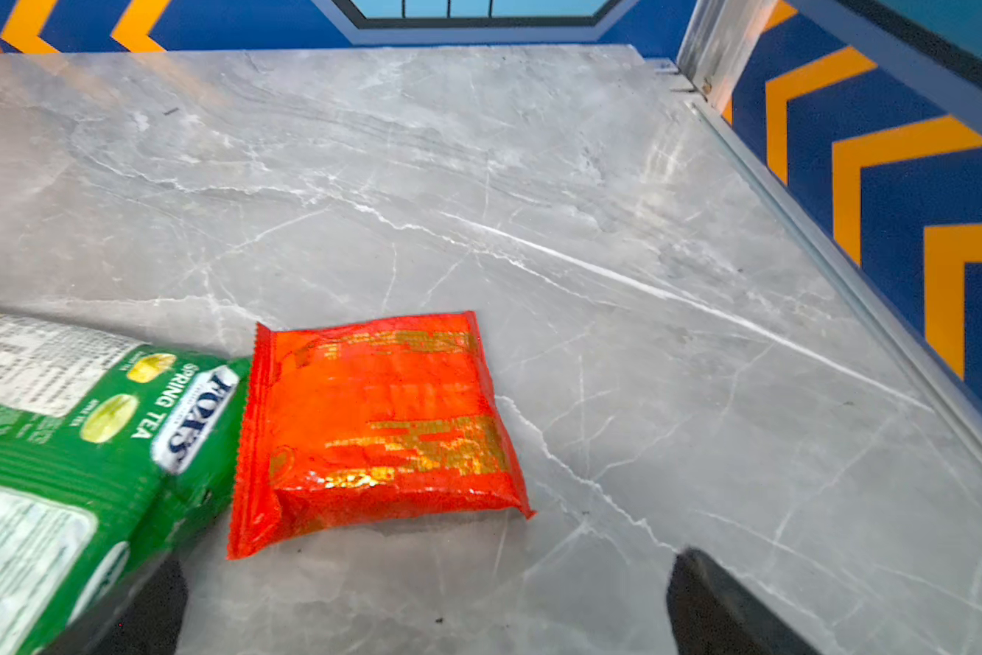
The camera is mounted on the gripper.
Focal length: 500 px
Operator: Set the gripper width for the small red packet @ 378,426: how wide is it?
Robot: 9.2 cm.
